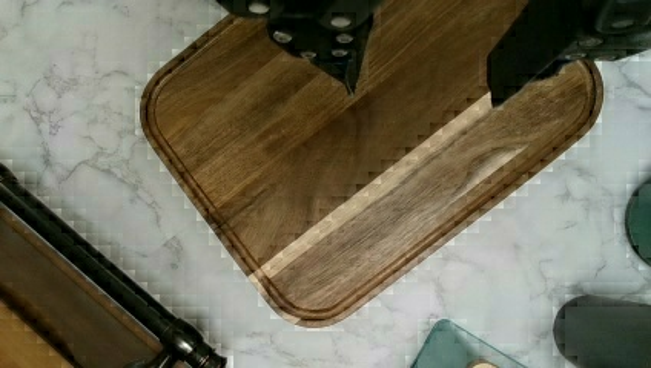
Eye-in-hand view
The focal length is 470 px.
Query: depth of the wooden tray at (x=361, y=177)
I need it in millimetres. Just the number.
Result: 465
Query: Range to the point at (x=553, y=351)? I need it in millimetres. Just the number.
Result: 451
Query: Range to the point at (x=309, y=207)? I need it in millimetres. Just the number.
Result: 466
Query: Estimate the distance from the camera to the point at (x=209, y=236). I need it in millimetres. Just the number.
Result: 484
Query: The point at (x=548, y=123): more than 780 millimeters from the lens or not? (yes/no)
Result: no
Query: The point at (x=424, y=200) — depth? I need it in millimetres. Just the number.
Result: 460
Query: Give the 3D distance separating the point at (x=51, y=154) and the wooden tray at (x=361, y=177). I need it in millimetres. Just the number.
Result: 328
